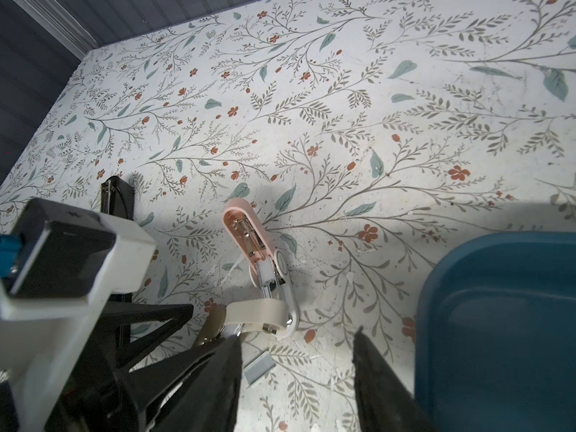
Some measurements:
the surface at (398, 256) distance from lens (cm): 19.5
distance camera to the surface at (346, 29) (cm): 31.7
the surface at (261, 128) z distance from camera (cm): 30.5
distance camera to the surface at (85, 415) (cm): 12.5
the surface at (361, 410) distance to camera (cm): 8.5
